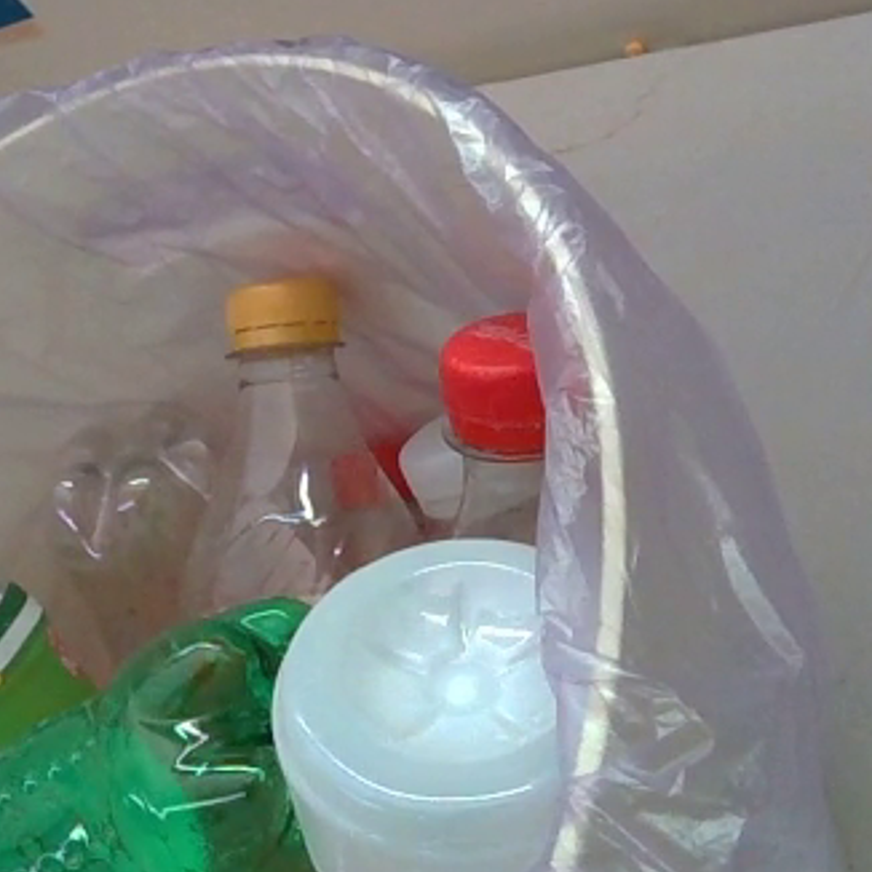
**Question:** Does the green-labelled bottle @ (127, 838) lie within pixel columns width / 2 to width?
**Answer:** no

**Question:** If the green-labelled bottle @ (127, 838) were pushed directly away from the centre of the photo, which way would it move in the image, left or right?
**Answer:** left

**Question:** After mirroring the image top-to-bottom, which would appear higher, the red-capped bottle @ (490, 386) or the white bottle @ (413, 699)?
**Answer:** the white bottle

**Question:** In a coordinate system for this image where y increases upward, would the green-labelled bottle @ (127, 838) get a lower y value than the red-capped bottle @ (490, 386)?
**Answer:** yes

